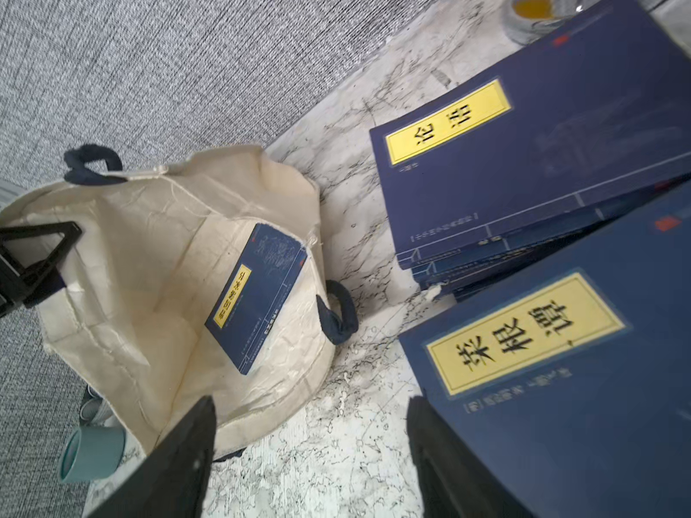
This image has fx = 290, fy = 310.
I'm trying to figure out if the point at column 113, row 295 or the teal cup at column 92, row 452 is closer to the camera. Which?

the point at column 113, row 295

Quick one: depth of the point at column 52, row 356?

592 millimetres

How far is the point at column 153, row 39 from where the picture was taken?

464 millimetres

